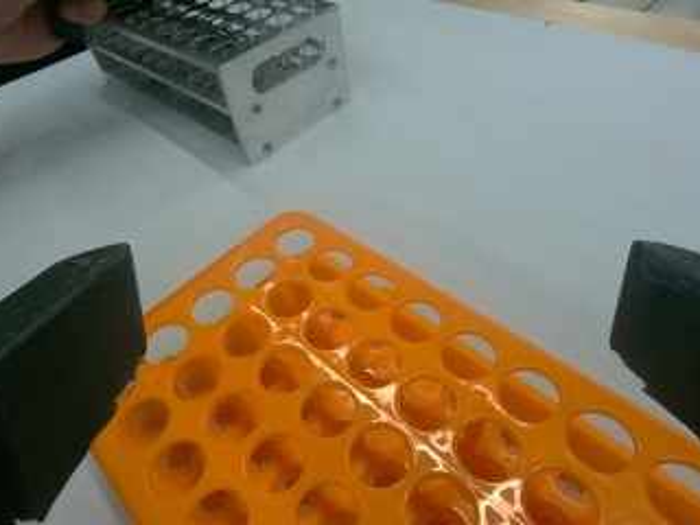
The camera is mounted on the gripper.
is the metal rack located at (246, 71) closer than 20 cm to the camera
nope
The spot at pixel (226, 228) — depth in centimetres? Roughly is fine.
Roughly 29 cm from the viewpoint.
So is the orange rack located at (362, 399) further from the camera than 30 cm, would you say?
nope
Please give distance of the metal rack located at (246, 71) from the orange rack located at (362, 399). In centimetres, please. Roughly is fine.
Approximately 23 cm.
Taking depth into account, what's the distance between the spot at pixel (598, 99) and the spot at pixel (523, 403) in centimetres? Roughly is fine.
Straight line: 27 cm.
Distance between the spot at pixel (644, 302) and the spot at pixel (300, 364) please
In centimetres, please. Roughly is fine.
That's roughly 11 cm.
